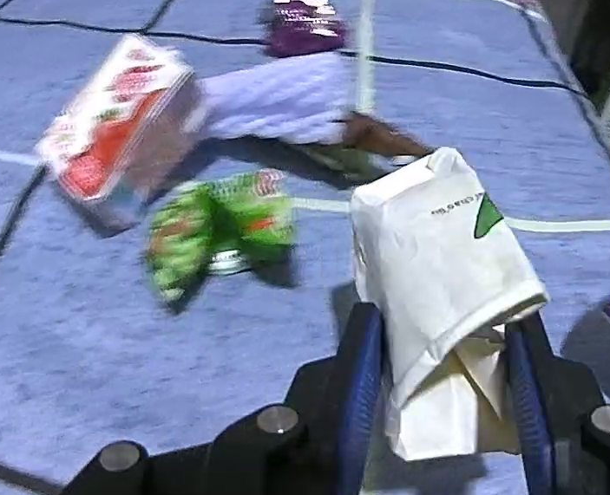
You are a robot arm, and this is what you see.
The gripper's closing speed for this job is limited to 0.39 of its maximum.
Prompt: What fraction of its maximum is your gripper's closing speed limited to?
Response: It is limited to 0.39 of its maximum.

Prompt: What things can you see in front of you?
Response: I can see a white paper bag, a red and white box, a green package, a purple package, something pale lavender with a brown end, and some dark cables on a blue surface.

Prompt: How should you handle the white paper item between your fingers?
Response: Hold it with a light, steady grip, since thin paper can crumple or tear.

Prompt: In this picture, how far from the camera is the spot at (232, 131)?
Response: 254 mm

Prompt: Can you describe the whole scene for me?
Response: My two dark gripper fingers are around a white paper bag with a green mark on it, above a blue surface marked with pale lines. Other items, some of them colourful packages, lie scattered beyond it, and dark cables run across the surface. Parts of the view are blurred.

